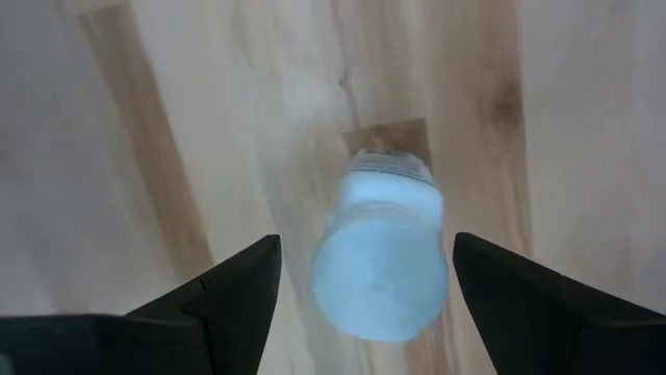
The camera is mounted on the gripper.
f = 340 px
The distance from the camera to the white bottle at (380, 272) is 9 centimeters.
